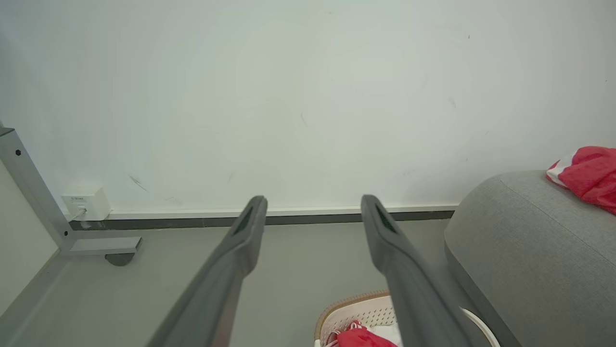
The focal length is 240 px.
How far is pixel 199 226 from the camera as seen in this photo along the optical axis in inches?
30.88

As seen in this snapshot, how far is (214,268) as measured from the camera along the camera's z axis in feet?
0.248

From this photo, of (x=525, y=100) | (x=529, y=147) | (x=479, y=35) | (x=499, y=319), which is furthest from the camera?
(x=529, y=147)

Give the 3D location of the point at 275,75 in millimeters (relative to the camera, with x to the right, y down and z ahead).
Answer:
(-81, -266, 581)

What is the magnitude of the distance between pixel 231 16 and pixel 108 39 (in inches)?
10.85

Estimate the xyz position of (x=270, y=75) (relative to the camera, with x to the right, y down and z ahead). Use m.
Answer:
(-0.094, -0.266, 0.578)

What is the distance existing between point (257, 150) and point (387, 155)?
40.3 cm

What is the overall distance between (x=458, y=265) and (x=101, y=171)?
3.340 feet

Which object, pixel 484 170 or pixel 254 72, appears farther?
pixel 484 170

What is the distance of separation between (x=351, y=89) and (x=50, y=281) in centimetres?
92.7

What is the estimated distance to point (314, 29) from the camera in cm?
53.8

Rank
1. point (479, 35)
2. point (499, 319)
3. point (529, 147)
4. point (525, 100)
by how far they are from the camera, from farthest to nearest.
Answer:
point (529, 147)
point (525, 100)
point (479, 35)
point (499, 319)

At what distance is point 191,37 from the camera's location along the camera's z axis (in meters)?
0.515

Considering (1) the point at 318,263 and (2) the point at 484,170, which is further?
(2) the point at 484,170

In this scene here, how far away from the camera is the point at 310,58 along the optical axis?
0.570 meters

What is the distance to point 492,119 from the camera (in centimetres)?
72.4

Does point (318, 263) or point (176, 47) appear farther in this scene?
point (318, 263)

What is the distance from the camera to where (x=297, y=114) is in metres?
0.639

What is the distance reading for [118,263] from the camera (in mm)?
634

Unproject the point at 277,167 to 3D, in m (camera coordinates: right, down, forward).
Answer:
(-0.095, -0.049, 0.715)

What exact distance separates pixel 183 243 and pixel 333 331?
0.530 m

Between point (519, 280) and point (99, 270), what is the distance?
100.7 centimetres

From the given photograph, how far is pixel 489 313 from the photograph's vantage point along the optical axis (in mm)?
530
